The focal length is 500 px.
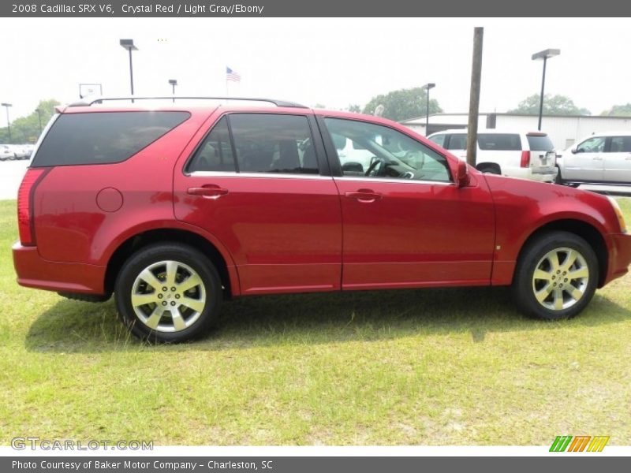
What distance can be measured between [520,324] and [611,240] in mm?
1054

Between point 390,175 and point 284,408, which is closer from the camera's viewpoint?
point 284,408

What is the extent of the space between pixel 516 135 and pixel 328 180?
36.9 feet

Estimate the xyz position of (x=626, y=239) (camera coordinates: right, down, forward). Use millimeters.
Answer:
(2606, 23, 4215)

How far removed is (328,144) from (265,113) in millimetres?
525

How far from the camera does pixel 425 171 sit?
12.9ft

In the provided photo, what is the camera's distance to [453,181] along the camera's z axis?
3.91 m

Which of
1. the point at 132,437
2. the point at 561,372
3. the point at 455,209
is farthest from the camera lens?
the point at 455,209

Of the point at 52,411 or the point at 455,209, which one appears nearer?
the point at 52,411

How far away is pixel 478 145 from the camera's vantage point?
45.0 feet

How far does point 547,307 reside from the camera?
4117mm

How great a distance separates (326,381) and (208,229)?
4.39ft

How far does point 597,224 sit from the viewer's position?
4.13 metres

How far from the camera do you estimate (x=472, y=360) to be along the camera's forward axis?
3.38 meters

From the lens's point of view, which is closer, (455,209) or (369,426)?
(369,426)

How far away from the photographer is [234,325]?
411 centimetres

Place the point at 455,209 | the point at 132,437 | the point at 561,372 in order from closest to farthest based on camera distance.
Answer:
the point at 132,437, the point at 561,372, the point at 455,209

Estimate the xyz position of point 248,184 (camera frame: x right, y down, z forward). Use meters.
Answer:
(-0.47, -0.37, 3.58)

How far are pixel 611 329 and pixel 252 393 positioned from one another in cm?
289

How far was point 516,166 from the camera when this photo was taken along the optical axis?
1329 centimetres

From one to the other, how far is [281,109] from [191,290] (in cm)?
152

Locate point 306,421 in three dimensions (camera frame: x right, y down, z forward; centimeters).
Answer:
(-5, 98, 266)

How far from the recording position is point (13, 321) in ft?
13.4
